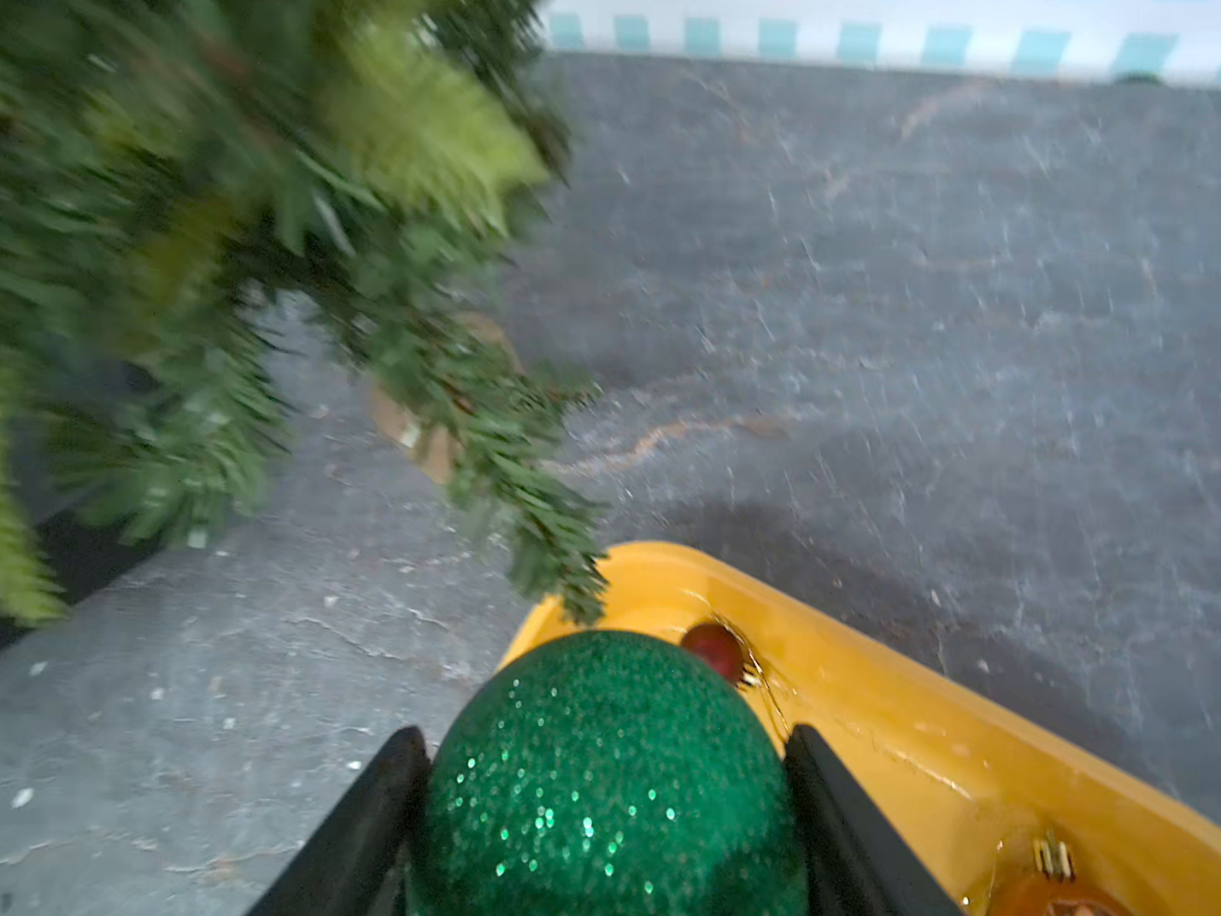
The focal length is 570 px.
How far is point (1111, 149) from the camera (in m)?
0.346
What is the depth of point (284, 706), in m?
0.282
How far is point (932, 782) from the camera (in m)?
0.227
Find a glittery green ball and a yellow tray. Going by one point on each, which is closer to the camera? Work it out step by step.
Glittery green ball: pixel (609, 841), depth ≈ 6.7 cm
Yellow tray: pixel (974, 780), depth ≈ 22.3 cm
Compare the depths: 6.7 < 22.3
Closer: glittery green ball
